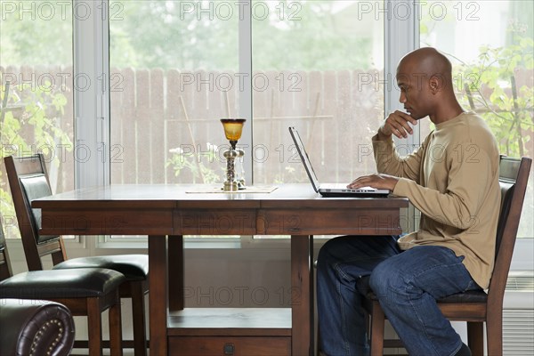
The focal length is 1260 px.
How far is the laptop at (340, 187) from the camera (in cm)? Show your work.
Endpoints: (288, 127), (389, 194)
Real size ≈ 40.7 cm
Size in pixels = √((389 − 288)² + (194 − 127)²) = 121 px
Distance = focal length × real size ÷ size in pixels = 1260 × 40.7 ÷ 121 = 423.8 cm
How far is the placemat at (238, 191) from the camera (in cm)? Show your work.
Endpoints: (186, 190), (276, 189)
Real size ≈ 35.3 cm
Size in pixels = √((276 − 186)² + (190 − 189)²) = 90 px
Distance = focal length × real size ÷ size in pixels = 1260 × 35.3 ÷ 90 = 494.2 cm
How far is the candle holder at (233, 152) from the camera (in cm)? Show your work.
Endpoints: (233, 118), (232, 191)
Real size ≈ 28.5 cm
Size in pixels = √((233 − 232)² + (191 − 118)²) = 73 px
Distance = focal length × real size ÷ size in pixels = 1260 × 28.5 ÷ 73 = 491.9 cm
